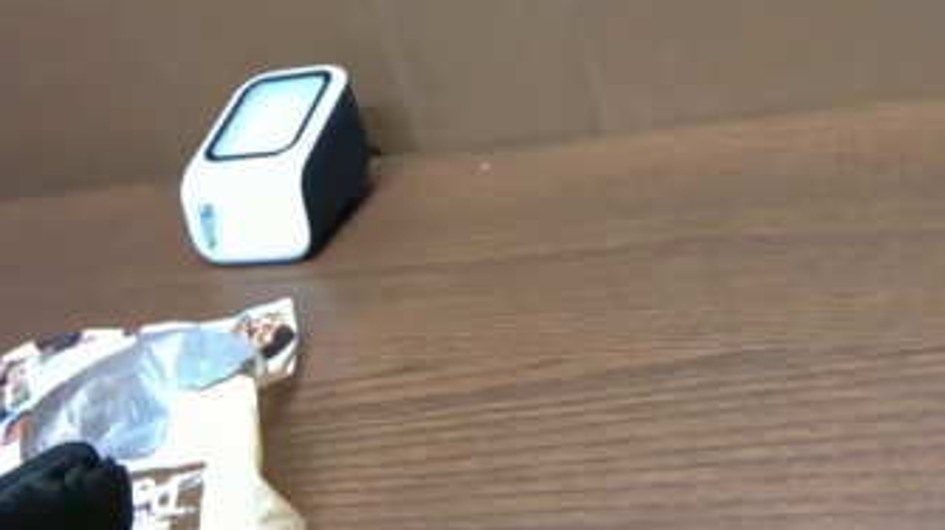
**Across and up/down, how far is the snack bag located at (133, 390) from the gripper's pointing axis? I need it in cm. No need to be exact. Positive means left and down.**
[20, 18]

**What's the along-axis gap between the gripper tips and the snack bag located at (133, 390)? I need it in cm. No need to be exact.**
24

